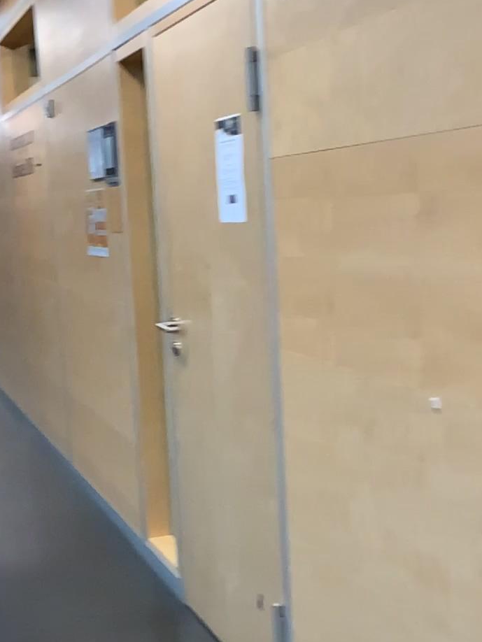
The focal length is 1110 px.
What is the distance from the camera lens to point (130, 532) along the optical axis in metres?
4.79

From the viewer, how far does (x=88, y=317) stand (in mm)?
4974

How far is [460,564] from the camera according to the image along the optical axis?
6.91ft

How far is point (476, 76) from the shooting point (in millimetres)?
1927

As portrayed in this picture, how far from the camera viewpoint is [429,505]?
2.21 metres

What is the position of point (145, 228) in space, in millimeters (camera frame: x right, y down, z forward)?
(-348, -338, 4076)

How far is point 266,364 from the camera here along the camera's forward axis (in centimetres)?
300

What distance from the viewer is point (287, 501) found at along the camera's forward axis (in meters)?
2.94

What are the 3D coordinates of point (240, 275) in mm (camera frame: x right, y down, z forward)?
(-2, -127, 3134)

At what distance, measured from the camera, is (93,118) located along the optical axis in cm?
469

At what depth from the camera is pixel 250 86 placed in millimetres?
2931
